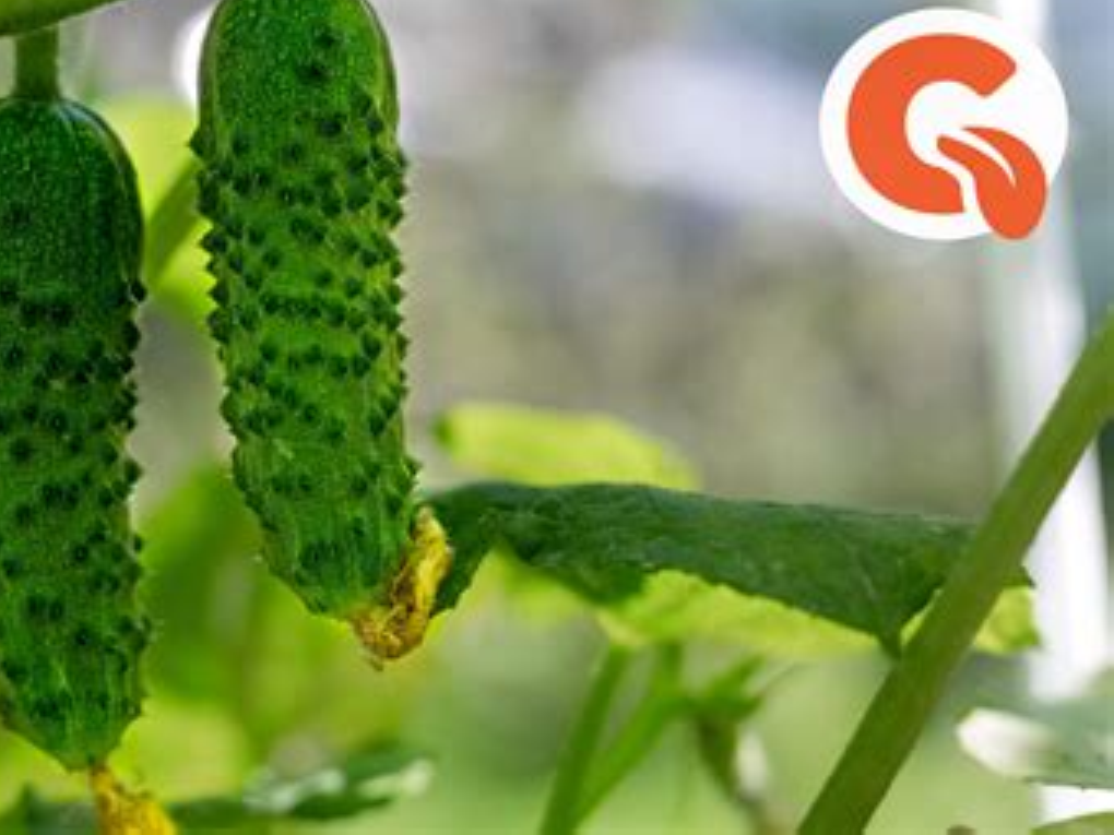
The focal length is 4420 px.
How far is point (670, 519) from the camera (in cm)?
66.6
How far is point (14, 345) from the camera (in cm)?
65.7
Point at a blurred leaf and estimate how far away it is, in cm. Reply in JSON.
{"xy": [706, 545], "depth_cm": 66.4}
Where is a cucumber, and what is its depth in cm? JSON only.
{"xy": [37, 410], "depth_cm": 65.7}
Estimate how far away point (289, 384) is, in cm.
63.7
